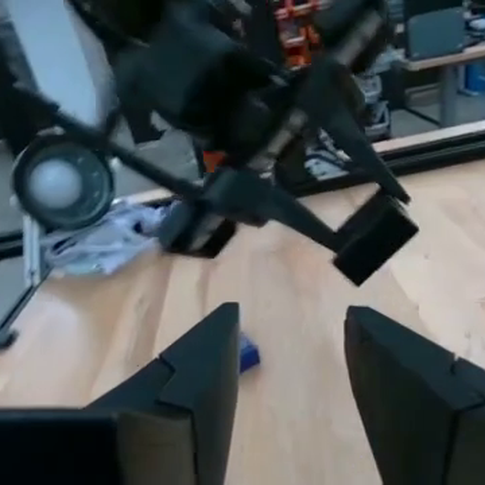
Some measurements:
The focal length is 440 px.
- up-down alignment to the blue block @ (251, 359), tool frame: down: 6 in
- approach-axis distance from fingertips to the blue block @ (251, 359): 8 in
